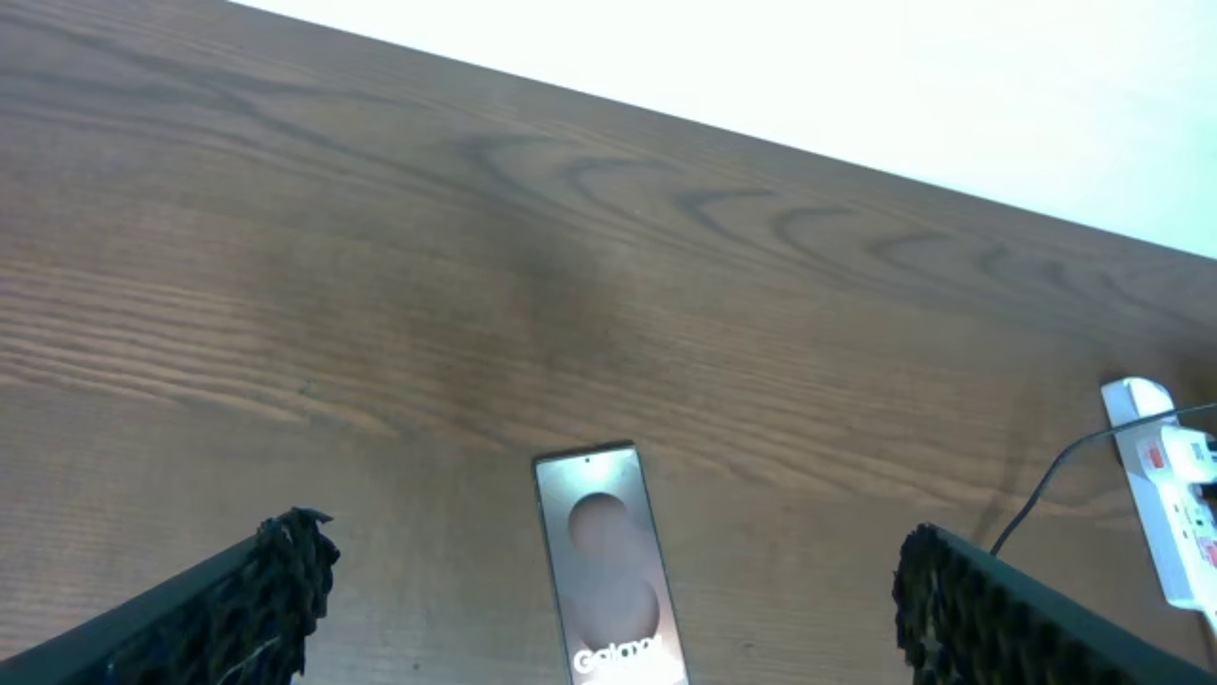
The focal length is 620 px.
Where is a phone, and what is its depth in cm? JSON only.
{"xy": [598, 524], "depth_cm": 42.7}
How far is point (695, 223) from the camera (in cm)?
55.7
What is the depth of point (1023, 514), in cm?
52.2
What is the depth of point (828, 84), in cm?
56.0
